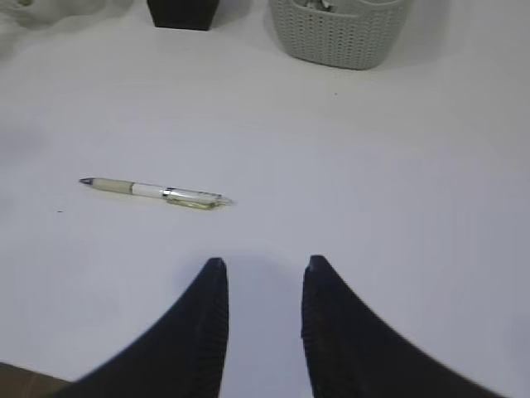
Input: In order to align with the pen, should the arm translate left or right?
Output: left
Input: Work out how far the pen is from the camera's viewpoint.
Output: 38.0 centimeters
